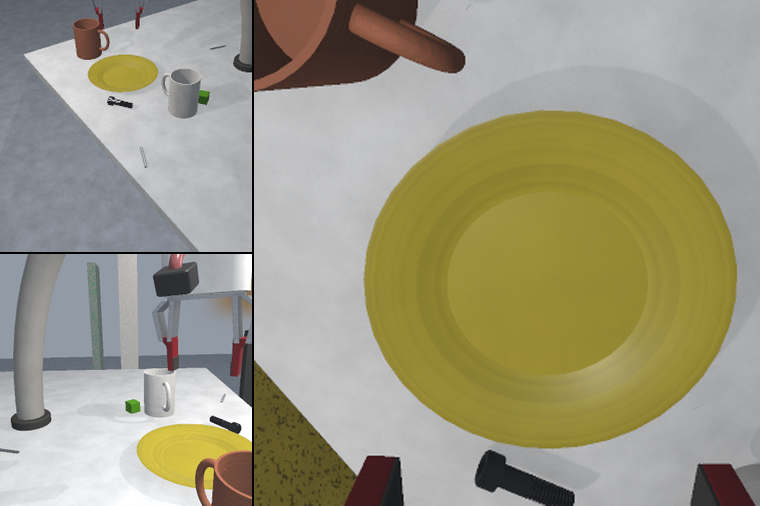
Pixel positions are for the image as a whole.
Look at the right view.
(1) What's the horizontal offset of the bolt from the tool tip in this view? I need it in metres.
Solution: Left by 0.007 meters.
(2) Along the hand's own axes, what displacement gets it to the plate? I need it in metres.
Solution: Right by 0.010 meters / up by 0.002 meters / forward by 0.155 meters.
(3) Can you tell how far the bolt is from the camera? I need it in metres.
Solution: 0.332 meters.
